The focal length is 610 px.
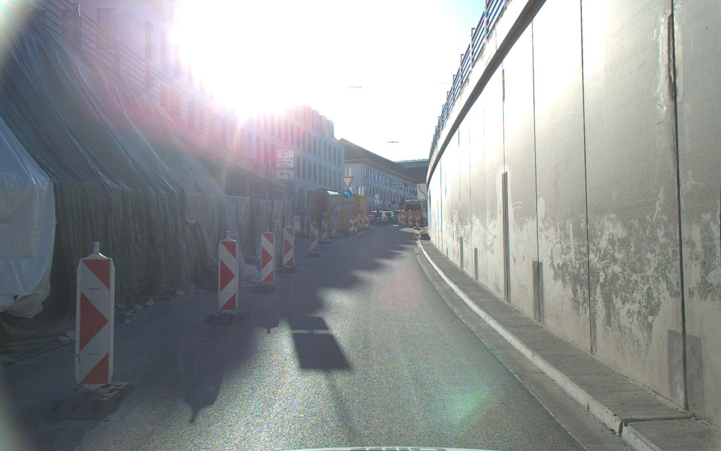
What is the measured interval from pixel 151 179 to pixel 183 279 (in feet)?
6.58

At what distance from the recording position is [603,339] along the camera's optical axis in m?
6.40

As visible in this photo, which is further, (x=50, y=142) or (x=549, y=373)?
(x=50, y=142)

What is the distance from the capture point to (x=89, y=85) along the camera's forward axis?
12001mm

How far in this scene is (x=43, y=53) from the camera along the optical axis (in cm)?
1038

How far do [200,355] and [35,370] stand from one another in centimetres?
165

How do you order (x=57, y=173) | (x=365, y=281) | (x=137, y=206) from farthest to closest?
(x=365, y=281) > (x=137, y=206) > (x=57, y=173)

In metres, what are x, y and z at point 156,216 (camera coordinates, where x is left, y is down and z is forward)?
(3.80, -0.10, 10.94)

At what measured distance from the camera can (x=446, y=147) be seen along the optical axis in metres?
20.7

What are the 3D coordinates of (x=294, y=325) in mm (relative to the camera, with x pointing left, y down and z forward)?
(1042, 1435, 8845)

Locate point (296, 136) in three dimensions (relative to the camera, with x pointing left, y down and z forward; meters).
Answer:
(9.20, -10.63, 79.29)

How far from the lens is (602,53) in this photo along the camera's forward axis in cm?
622

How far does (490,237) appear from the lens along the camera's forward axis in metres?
12.3

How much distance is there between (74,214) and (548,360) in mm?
6174

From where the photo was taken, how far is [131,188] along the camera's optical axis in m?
9.97

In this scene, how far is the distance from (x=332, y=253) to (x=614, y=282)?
18185 millimetres

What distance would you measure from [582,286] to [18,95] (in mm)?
7838

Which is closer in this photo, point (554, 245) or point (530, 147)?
point (554, 245)

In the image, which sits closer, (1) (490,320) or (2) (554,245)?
(2) (554,245)

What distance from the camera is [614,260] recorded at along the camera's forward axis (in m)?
6.05

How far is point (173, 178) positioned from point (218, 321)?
15.4 ft

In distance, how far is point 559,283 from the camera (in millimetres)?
7816

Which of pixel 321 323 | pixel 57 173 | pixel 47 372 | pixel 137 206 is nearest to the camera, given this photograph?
pixel 47 372
